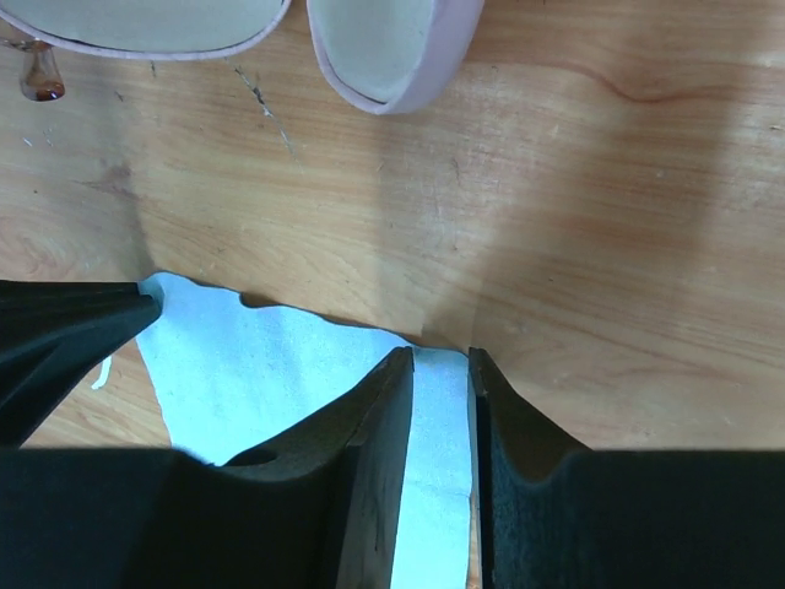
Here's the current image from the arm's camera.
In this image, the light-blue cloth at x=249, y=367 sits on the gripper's left.
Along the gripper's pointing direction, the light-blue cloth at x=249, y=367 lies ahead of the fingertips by 2.0 cm.
